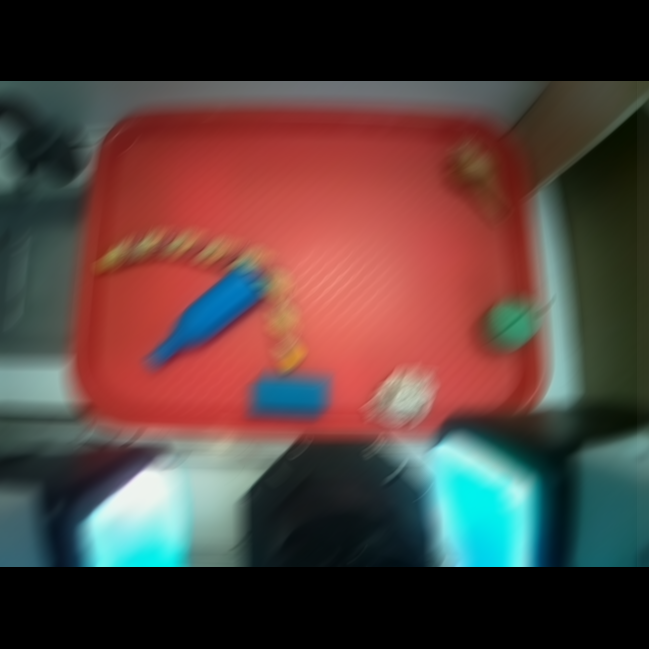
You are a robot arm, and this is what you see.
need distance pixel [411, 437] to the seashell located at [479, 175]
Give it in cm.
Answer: 24.9 cm.
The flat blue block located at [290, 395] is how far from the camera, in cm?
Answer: 27.1 cm.
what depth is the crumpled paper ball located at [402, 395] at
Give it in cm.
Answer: 25.7 cm.
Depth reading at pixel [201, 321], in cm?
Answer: 26.3 cm.
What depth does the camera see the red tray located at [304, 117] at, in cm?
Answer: 30.7 cm.
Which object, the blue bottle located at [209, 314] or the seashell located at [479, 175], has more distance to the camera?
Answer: The seashell.
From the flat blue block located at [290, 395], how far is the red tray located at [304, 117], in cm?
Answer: 25.7 cm.
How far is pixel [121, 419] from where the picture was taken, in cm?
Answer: 26.5 cm.
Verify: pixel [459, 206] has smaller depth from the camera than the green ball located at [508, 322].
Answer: No.
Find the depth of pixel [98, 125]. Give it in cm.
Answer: 31.8 cm.
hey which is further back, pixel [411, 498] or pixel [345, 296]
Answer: Pixel [345, 296].
